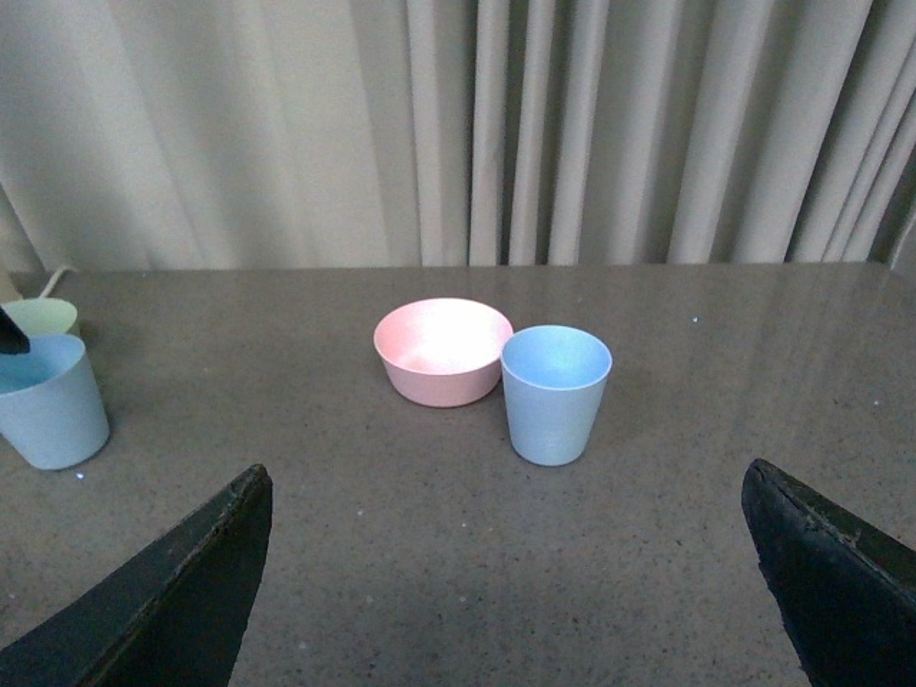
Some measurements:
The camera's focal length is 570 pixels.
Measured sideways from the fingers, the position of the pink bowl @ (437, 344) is twenty-nine millimetres left.
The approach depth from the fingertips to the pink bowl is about four hundred one millimetres.
